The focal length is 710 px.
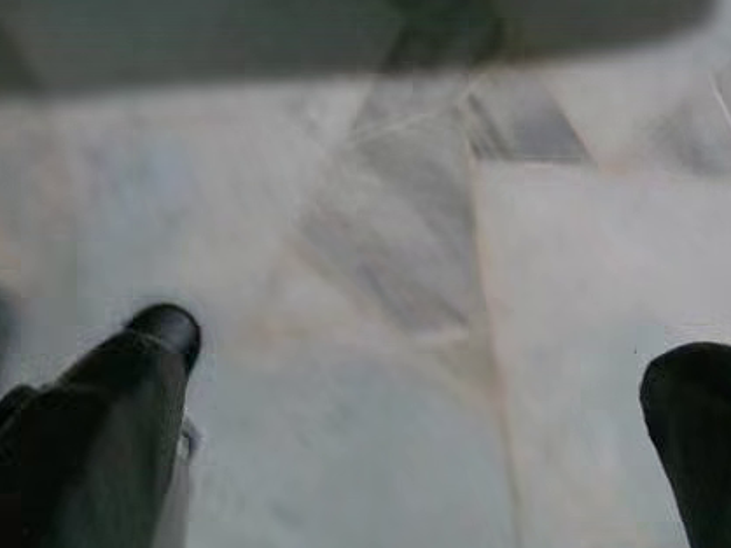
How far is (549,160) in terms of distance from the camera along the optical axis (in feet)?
2.283

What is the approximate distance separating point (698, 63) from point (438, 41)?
0.901ft

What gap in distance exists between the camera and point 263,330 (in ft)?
2.106

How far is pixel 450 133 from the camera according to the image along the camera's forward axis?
0.676 meters

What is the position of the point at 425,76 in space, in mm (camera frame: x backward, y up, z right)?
(-672, 183, 56)

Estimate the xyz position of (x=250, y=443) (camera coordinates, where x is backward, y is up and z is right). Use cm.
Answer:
(-64.0, -15.6, -10.5)

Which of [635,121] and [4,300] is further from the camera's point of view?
[635,121]

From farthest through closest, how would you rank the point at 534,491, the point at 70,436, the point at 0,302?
the point at 534,491 → the point at 0,302 → the point at 70,436

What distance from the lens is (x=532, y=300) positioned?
0.692m

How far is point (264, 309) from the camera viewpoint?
64.2cm

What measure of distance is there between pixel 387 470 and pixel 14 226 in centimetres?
39.7

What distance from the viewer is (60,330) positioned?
0.610 m

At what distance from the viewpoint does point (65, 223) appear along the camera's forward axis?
24.06 inches

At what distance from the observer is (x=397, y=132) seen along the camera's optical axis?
0.667m

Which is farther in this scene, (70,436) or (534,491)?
(534,491)

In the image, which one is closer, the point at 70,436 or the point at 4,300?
the point at 70,436

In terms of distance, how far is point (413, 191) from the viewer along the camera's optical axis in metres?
0.669

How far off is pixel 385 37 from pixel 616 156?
10.04 inches

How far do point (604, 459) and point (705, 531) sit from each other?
671 mm

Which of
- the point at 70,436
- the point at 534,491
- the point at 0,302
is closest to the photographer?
the point at 70,436

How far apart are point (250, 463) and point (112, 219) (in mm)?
250

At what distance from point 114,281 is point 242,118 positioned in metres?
0.183

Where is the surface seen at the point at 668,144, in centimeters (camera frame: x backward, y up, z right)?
(-72.2, 12.9, 30.5)
